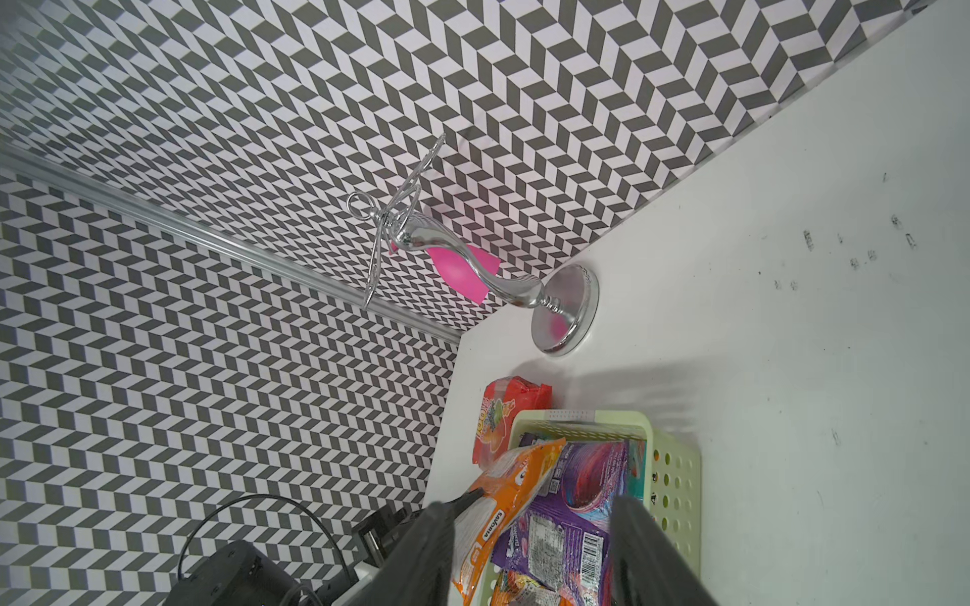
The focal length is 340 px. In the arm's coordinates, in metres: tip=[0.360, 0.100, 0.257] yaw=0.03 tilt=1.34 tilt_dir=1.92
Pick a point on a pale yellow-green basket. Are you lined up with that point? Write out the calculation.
Pale yellow-green basket: at (677, 472)
Going straight down, the gripper lands at: (846, 575)
Offset right in the picture ≈ -0.067 m
Offset up in the picture ≈ 0.067 m
Picture right, in the arm's axes = (cos(yaw), sin(yaw)) = (cos(0.03), sin(0.03)) = (1.000, 0.030)
Picture up, in the arm's axes = (-sin(yaw), cos(yaw)) = (-0.030, 1.000)
Move = offset right · picture right + offset up · picture up = -0.067 · (1.000, 0.030) + 0.067 · (-0.030, 1.000) = (-0.069, 0.065) m
New position = tip + move = (0.360, 0.100) + (-0.069, 0.065) = (0.291, 0.165) m
Distance to move = √((-0.069)² + 0.065²) = 0.095 m
Lined up (within 0.02 m)? 0.095 ≥ 0.02, so no
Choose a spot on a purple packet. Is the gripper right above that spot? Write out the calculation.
Purple packet: at (556, 530)
Going straight down, the gripper lands at: (846, 575)
Offset right in the picture ≈ -0.169 m
Offset up in the picture ≈ 0.038 m
Picture right, in the arm's axes = (cos(yaw), sin(yaw)) = (cos(0.03), sin(0.03)) = (1.000, 0.030)
Picture up, in the arm's axes = (-sin(yaw), cos(yaw)) = (-0.030, 1.000)
Move = offset right · picture right + offset up · picture up = -0.169 · (1.000, 0.030) + 0.038 · (-0.030, 1.000) = (-0.170, 0.033) m
New position = tip + move = (0.360, 0.100) + (-0.170, 0.033) = (0.190, 0.133) m
Distance to move = √((-0.170)² + 0.033²) = 0.173 m
Lined up (within 0.02 m)? 0.173 ≥ 0.02, so no
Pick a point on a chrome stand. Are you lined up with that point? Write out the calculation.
Chrome stand: at (564, 309)
Going straight down, the gripper lands at: (846, 575)
Offset right in the picture ≈ -0.175 m
Offset up in the picture ≈ 0.317 m
Picture right, in the arm's axes = (cos(yaw), sin(yaw)) = (cos(0.03), sin(0.03)) = (1.000, 0.030)
Picture up, in the arm's axes = (-sin(yaw), cos(yaw)) = (-0.030, 1.000)
Move = offset right · picture right + offset up · picture up = -0.175 · (1.000, 0.030) + 0.317 · (-0.030, 1.000) = (-0.185, 0.312) m
New position = tip + move = (0.360, 0.100) + (-0.185, 0.312) = (0.175, 0.412) m
Distance to move = √((-0.185)² + 0.312²) = 0.363 m
Lined up (within 0.02 m)? 0.363 ≥ 0.02, so no
